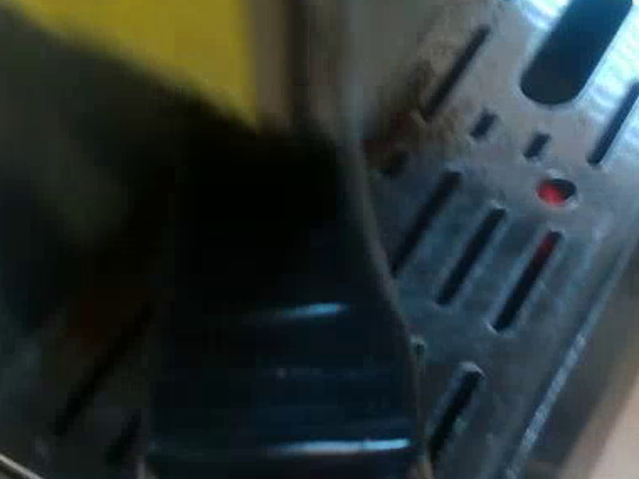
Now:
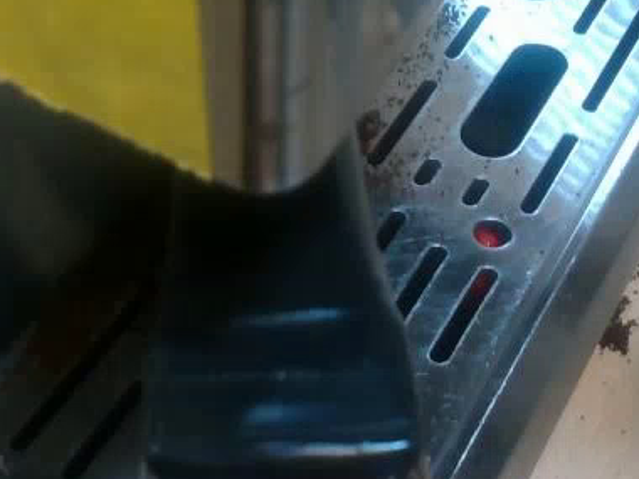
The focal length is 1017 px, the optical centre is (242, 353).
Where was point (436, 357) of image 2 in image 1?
[497, 326]
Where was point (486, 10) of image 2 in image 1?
out of view
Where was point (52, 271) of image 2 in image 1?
[88, 241]
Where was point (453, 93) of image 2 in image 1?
[509, 38]
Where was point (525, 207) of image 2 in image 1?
[591, 161]
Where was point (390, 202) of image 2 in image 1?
[445, 159]
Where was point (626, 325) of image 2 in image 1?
out of view
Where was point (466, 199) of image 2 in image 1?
[527, 154]
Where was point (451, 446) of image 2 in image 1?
[517, 422]
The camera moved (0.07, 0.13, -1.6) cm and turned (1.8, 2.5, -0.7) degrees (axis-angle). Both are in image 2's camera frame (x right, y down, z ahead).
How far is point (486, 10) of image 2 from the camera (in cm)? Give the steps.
In image 1: out of view, so can't triangulate
Estimated depth ~ 35.1 cm
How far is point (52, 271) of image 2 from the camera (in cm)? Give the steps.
In image 1: (88, 241)
Lens distortion: small
With the camera's turn undone = (88, 241) rotated by (-1.8, -2.5, 0.7) degrees = (44, 270)
Parallax in x = 44 - 52 = -8 px, too small to triangulate
Estimated depth ~ 27.3 cm
